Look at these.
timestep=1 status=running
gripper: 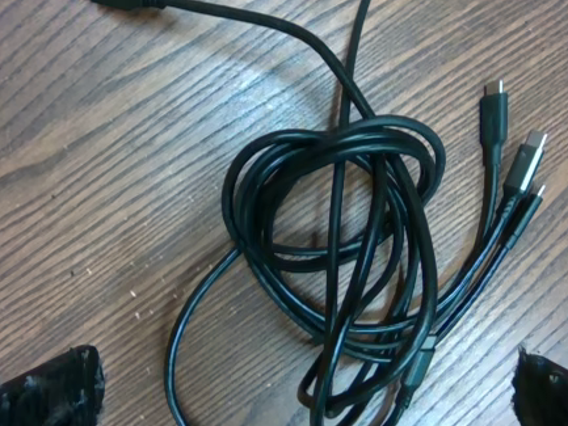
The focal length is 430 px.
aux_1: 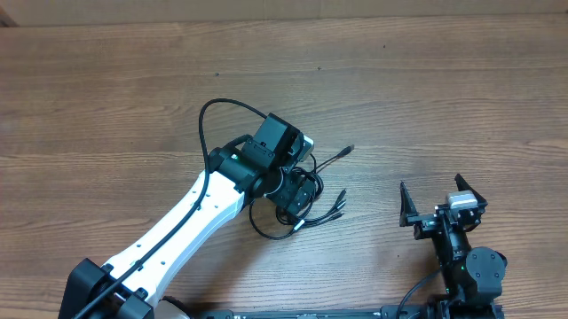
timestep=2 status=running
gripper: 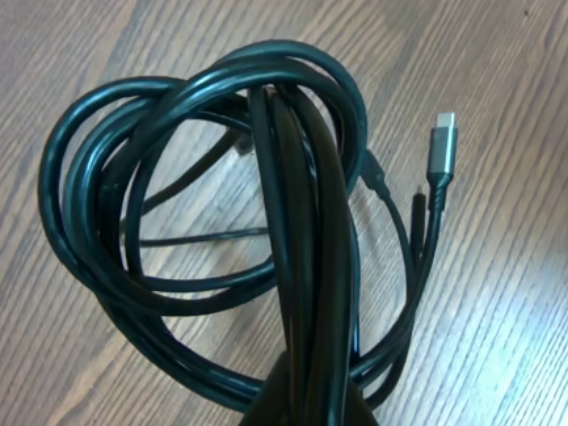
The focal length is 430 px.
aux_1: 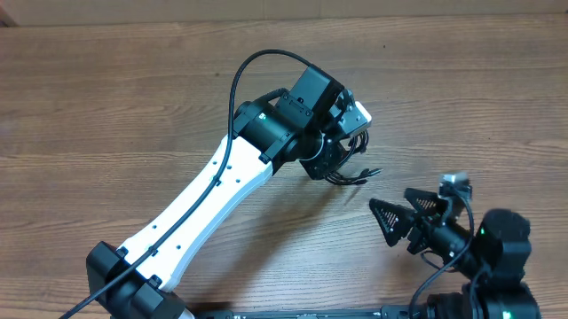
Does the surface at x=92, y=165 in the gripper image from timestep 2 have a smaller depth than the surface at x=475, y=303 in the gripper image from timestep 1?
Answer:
Yes
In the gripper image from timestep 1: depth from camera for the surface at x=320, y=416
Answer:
Approximately 0.142 meters
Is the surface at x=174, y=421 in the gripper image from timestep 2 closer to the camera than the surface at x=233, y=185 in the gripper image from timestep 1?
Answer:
No
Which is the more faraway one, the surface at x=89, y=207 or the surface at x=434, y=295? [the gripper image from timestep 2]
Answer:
The surface at x=434, y=295
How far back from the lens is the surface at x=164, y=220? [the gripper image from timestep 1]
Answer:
Approximately 0.208 meters
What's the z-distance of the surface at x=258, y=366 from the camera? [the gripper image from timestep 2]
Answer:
Approximately 0.307 meters
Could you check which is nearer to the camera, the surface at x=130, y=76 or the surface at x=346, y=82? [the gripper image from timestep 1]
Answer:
The surface at x=346, y=82
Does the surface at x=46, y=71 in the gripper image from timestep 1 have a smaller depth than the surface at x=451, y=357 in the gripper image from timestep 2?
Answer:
Yes
